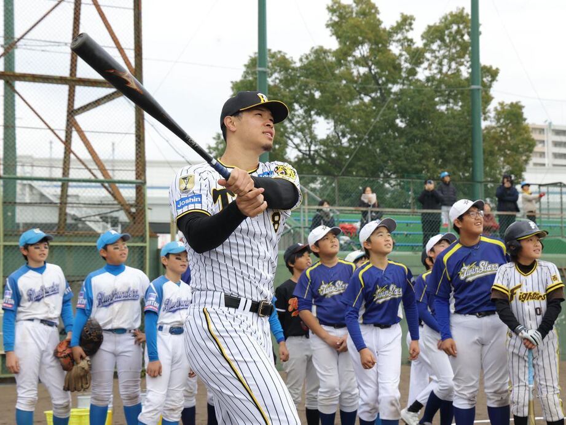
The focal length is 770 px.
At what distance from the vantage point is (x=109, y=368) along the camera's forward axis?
7.56 metres

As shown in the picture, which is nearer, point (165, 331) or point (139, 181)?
point (165, 331)

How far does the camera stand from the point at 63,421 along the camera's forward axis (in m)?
7.44

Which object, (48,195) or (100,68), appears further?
(48,195)

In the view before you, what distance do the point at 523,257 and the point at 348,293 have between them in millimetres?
1601

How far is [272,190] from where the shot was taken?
11.5ft

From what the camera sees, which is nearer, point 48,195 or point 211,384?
point 211,384

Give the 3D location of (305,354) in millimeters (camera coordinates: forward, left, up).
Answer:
(8352, -247, -1539)

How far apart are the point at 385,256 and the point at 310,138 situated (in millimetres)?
20039

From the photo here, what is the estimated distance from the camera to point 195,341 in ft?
11.5

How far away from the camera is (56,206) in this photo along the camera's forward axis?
12183 millimetres

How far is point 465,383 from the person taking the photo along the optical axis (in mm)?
6686

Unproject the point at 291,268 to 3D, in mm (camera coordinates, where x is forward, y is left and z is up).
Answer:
(9274, -104, -673)

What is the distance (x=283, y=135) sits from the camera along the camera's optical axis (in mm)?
26969

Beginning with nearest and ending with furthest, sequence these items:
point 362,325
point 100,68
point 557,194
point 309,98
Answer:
1. point 100,68
2. point 362,325
3. point 557,194
4. point 309,98

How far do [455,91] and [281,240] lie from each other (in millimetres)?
14524

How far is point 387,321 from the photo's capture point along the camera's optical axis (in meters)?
7.17

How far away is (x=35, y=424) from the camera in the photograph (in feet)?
29.3

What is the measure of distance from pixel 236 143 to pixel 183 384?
424 cm

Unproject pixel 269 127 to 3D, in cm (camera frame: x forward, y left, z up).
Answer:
(387, 7, 43)

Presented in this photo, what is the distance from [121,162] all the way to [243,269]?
31.2ft

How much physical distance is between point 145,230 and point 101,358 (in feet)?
17.2

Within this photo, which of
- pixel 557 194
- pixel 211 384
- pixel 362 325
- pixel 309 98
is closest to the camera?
pixel 211 384
